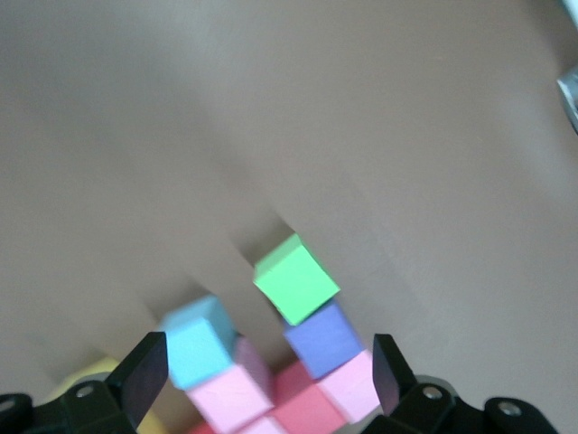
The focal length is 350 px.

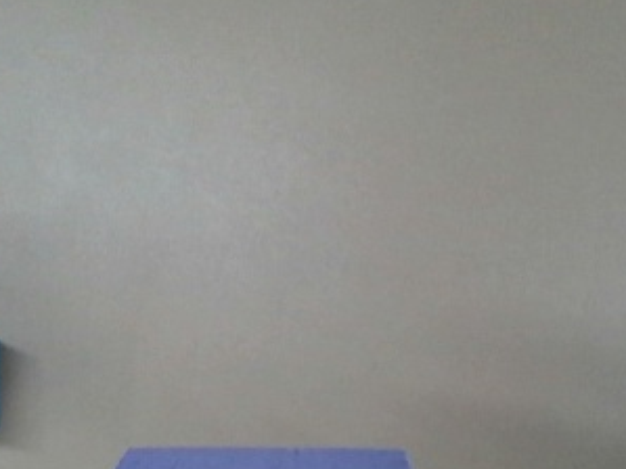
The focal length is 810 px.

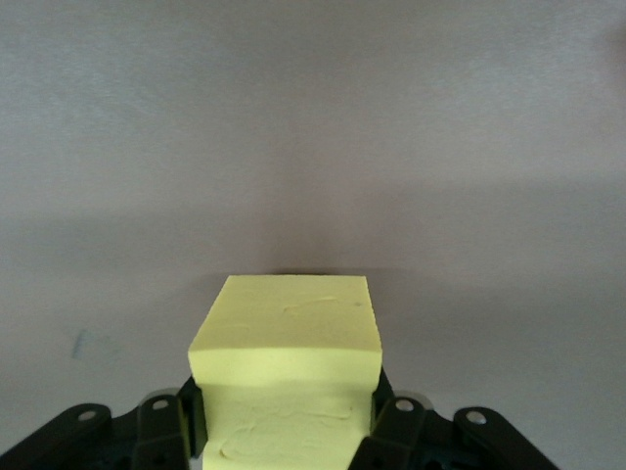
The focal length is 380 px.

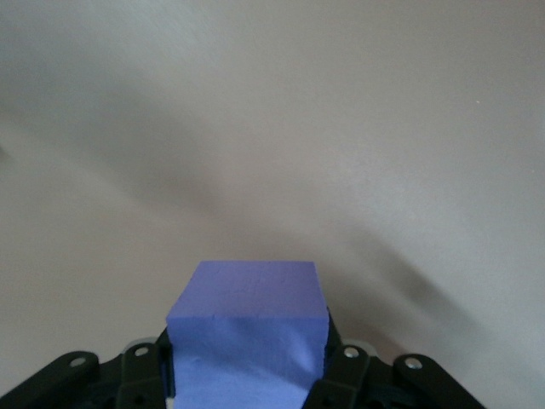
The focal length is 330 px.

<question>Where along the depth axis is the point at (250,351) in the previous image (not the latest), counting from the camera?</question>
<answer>about 12.3 centimeters</answer>
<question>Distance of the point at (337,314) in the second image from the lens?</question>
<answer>about 48.4 centimeters</answer>
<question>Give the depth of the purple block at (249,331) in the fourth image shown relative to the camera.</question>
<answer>about 11.0 centimeters</answer>
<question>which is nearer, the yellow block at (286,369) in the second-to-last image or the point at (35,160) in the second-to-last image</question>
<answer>the yellow block at (286,369) in the second-to-last image</answer>
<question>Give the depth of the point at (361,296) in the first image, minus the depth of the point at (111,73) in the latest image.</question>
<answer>11.1 centimeters</answer>
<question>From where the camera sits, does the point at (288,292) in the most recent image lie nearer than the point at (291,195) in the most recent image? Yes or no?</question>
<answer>yes</answer>
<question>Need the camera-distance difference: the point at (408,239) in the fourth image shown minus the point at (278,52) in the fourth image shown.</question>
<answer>about 5.8 centimeters</answer>
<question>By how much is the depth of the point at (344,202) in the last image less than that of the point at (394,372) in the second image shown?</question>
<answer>13.7 centimeters</answer>
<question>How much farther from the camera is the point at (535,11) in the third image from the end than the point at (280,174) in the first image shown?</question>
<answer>9.6 centimeters</answer>
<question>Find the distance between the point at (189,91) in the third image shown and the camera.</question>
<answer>about 17.6 centimeters</answer>
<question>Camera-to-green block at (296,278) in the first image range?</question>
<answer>about 33.2 centimeters</answer>
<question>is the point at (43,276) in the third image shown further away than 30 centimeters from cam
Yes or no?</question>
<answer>no</answer>
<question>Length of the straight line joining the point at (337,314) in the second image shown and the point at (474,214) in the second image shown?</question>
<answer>about 9.9 centimeters</answer>
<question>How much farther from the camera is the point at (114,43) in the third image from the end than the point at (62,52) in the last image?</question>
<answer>20.8 centimeters</answer>
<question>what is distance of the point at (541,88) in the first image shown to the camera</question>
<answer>about 38.6 centimeters</answer>
